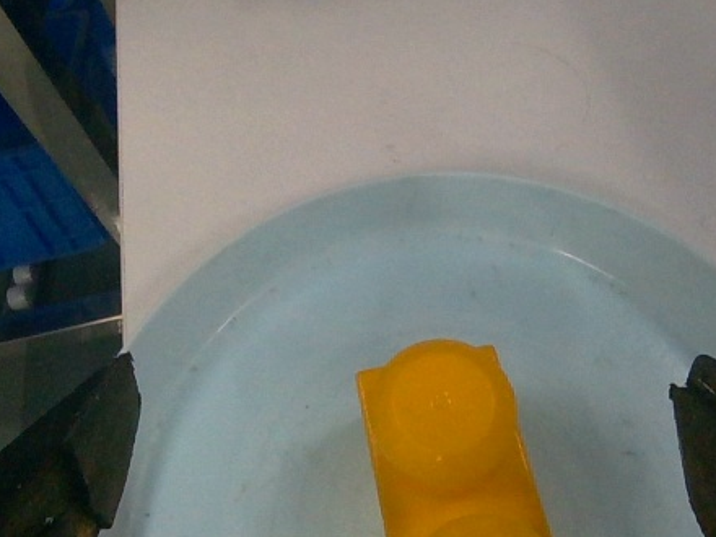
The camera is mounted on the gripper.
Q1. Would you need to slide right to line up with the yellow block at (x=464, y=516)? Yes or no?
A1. Yes.

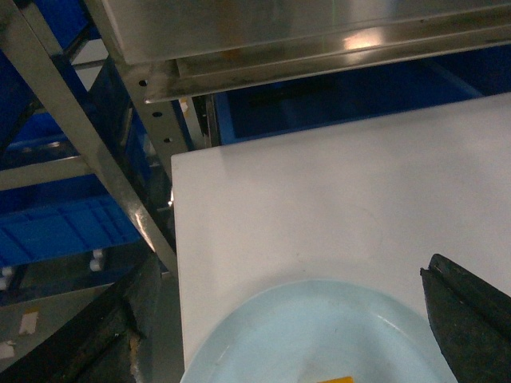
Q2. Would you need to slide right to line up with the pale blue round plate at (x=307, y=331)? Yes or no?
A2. Yes.

